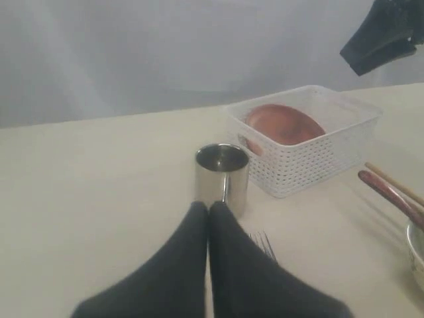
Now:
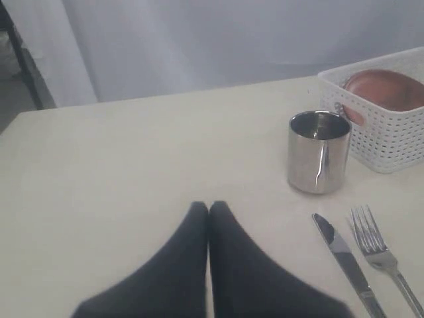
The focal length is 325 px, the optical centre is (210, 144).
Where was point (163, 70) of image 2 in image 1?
[75, 92]
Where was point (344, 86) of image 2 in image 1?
[245, 119]
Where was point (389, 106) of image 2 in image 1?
[283, 139]
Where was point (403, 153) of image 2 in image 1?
[294, 180]
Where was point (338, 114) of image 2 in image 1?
[239, 147]
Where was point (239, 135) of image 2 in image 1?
[151, 164]
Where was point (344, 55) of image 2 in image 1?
[252, 85]
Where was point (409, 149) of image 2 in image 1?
[299, 176]
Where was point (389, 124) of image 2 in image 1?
[281, 156]
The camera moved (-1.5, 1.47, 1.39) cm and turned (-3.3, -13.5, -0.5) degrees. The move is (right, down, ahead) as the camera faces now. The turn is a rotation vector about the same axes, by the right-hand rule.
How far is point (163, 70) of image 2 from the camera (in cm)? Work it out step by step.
In image 1: (75, 92)
Lens distortion: small
Corrected for the turn = (75, 92) rotated by (3.3, 13.5, 0.5) degrees = (158, 76)
Shift in y = 76 - 70 = 6 px, too small to triangulate
Depth ≈ 90.4 cm
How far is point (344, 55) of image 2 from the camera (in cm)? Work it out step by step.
In image 1: (252, 85)
Lens distortion: small
Corrected for the turn = (252, 85) rotated by (3.3, 13.5, 0.5) degrees = (336, 62)
Shift in x = 336 - 344 = -8 px, too small to triangulate
Depth ≈ 99.3 cm
